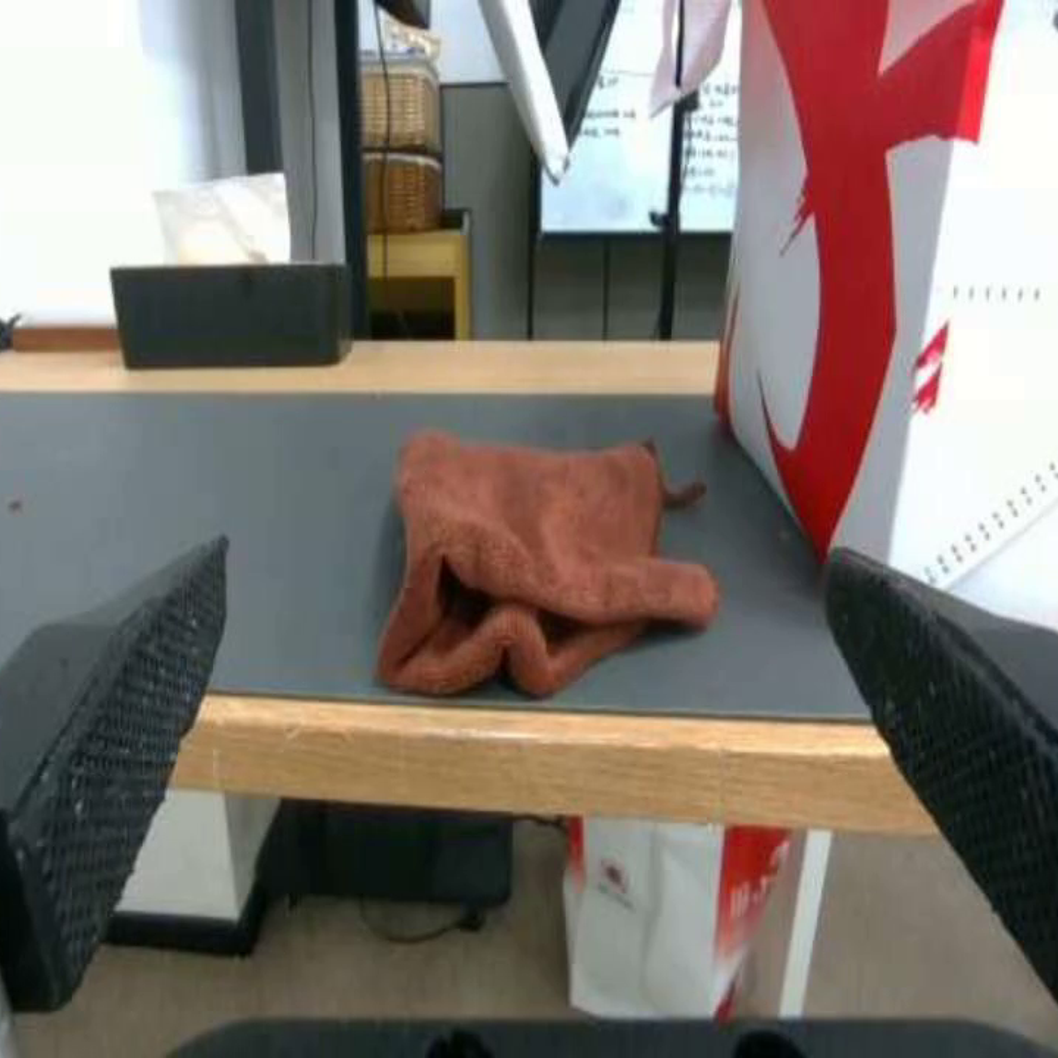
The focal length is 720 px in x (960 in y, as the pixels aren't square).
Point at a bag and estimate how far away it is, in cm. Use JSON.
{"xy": [1005, 294], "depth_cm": 23.1}
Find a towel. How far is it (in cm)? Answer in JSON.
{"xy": [534, 566], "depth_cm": 23.7}
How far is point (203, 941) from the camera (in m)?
1.187
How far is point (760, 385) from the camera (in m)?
0.383
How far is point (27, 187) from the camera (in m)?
0.884
